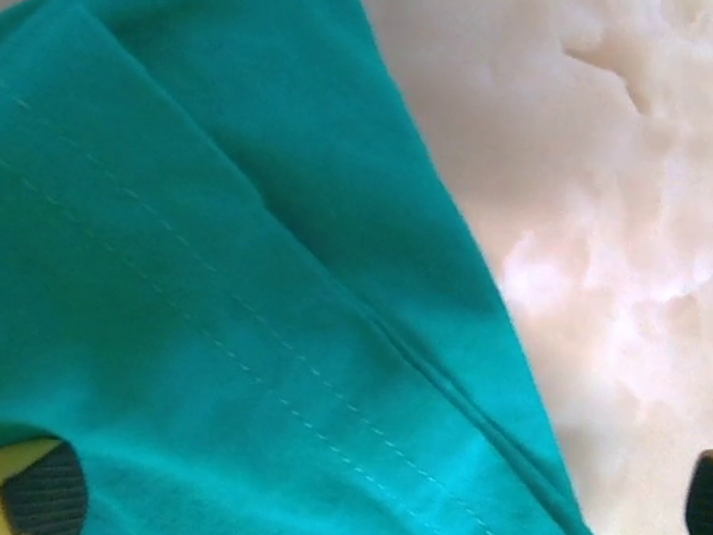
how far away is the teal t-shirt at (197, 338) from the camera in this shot 10.4 cm
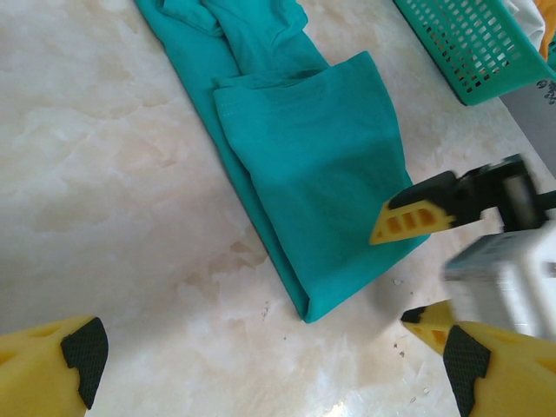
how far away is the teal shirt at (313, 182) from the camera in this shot 25.3 cm
